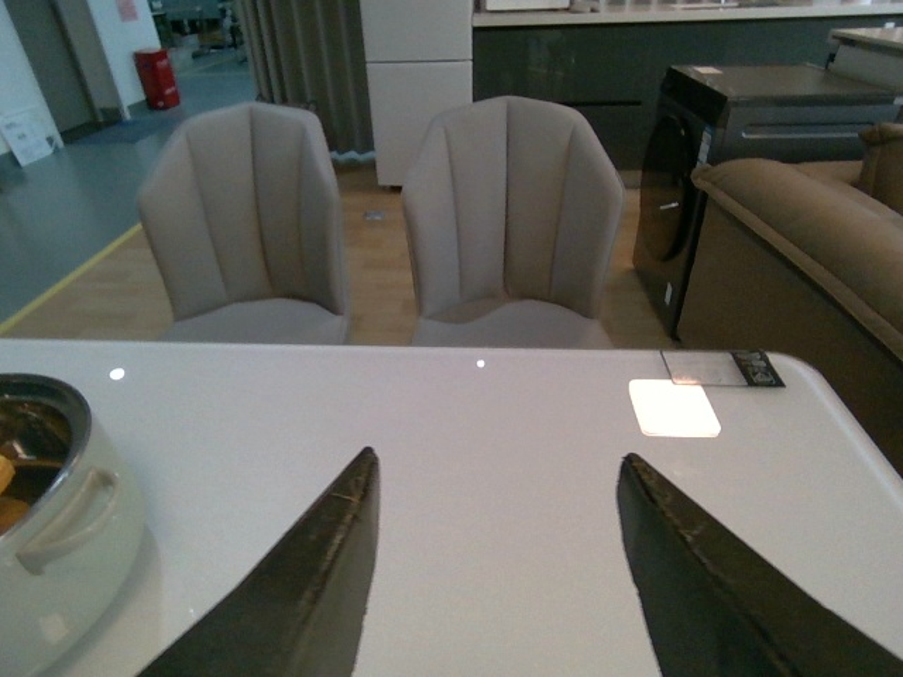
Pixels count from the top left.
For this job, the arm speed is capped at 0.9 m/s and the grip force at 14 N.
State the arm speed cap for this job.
0.9 m/s
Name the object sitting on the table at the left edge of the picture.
It is a light-coloured pot with a dark rim.
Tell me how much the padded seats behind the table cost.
Can't tell from the photo.
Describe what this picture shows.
Two dark gripper fingers reach over a glossy white table with a pot on it, with two padded grey chairs behind it and a brown sofa to the right.
What's the forward offset of the pot located at (x=64, y=529) from the fingertips along the tool axis (inches)? Format: JSON
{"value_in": 7.0}
